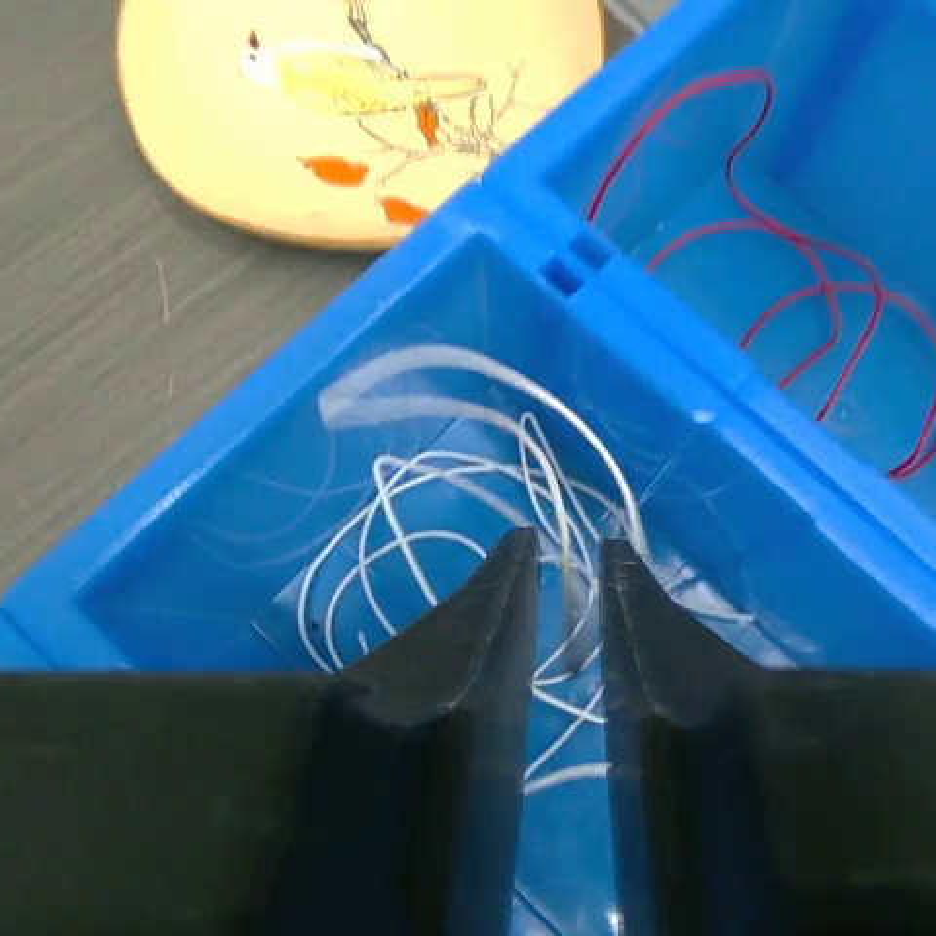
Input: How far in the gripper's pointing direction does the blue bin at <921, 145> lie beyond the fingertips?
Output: Around 17.2 centimeters to go.
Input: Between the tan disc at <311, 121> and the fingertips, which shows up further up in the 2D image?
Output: In the 2D image, the tan disc at <311, 121> appears further up.
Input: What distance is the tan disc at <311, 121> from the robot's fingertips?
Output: Roughly 25.6 centimeters.
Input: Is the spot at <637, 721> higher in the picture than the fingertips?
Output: No.
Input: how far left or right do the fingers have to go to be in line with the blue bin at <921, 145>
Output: My estimate is 12.0 centimeters right.
